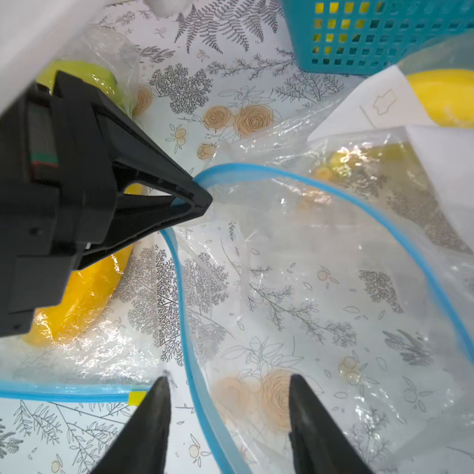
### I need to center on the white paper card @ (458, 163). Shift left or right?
right

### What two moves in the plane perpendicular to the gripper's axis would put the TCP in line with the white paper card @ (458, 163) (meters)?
0.095 to the right, 0.065 up

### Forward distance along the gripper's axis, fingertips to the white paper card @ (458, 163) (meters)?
0.050

